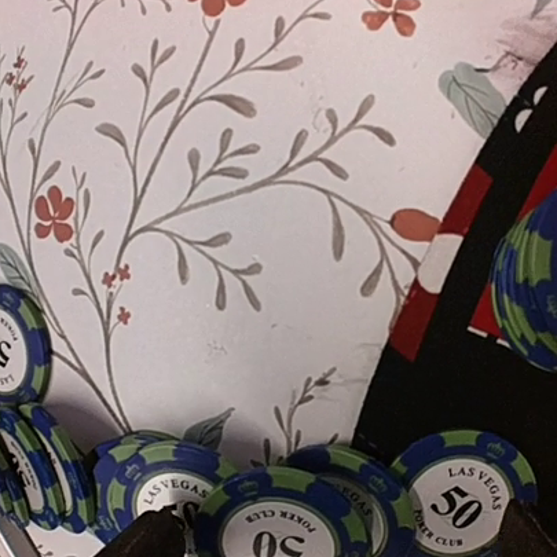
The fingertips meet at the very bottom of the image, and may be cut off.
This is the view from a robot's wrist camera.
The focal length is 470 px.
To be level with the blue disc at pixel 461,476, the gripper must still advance 0.5 inches.
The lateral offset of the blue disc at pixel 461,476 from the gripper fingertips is 1.2 inches right.
